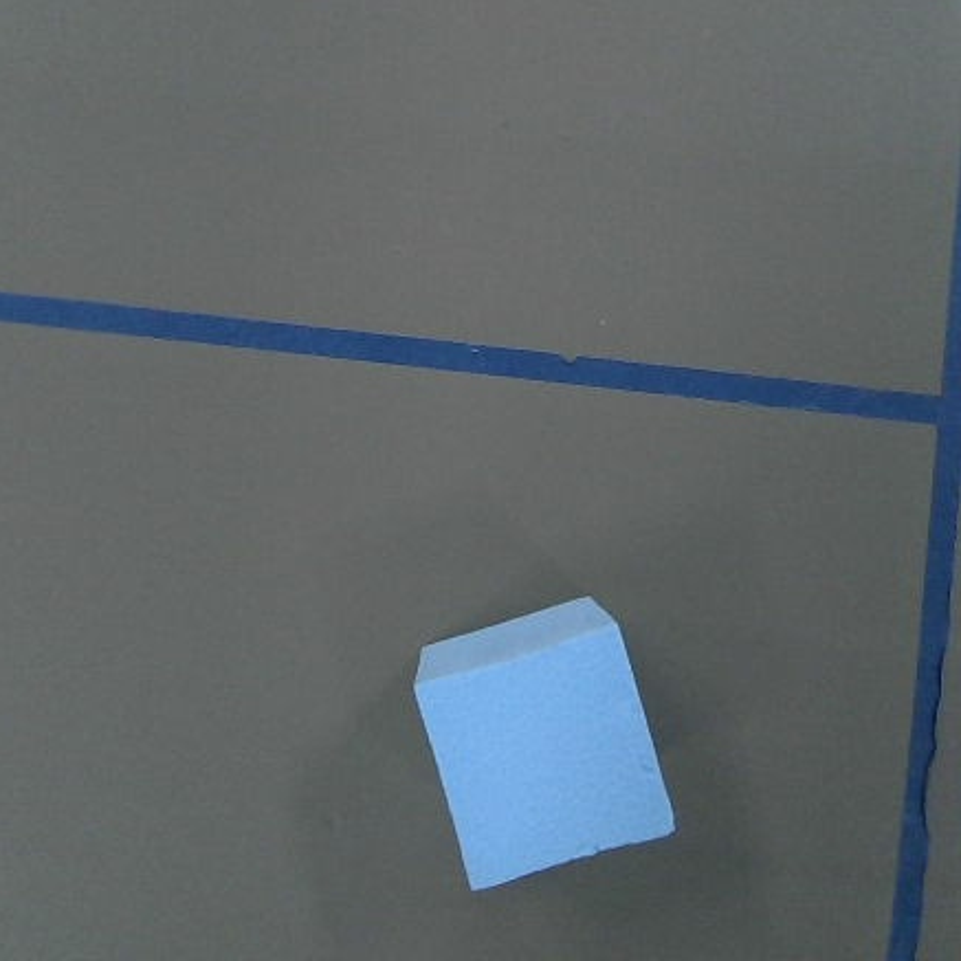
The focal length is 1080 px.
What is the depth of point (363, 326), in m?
0.363
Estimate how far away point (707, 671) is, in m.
0.363
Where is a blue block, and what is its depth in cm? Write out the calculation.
Position in the image: (531, 707)
Edges: (441, 770), (641, 712)
Size in the image = sqrt((641 - 441)^2 + (770 - 712)^2) = 208 px
True size ≈ 5.4 cm
Distance from the camera = focal length * true size / size in the image = 1080 * 5.4 / 208 = 28.0 cm
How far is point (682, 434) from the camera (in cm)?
36.5
